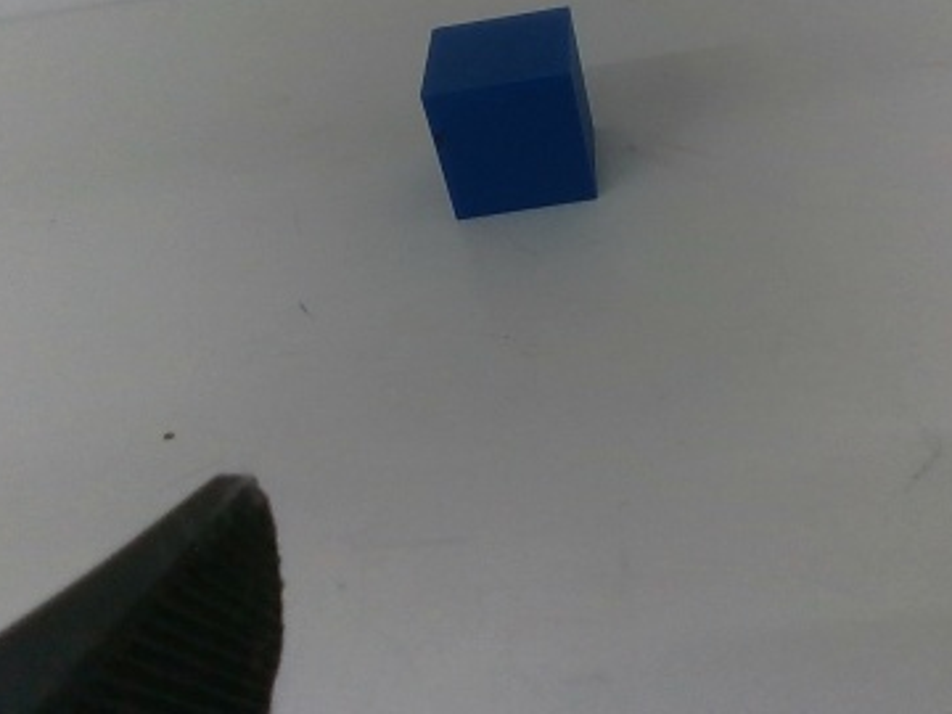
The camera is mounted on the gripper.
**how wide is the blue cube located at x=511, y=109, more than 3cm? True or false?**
True.

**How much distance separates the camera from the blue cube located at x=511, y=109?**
Approx. 39.8cm.

